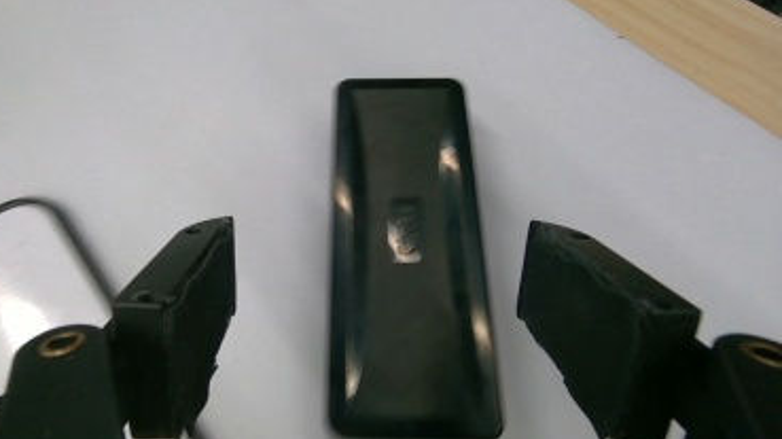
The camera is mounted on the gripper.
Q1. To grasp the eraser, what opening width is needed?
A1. 4.7 cm

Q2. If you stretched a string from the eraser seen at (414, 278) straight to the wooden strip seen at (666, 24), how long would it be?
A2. 19.0 cm

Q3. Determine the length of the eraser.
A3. 11.9 cm

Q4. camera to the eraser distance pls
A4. 14.0 cm

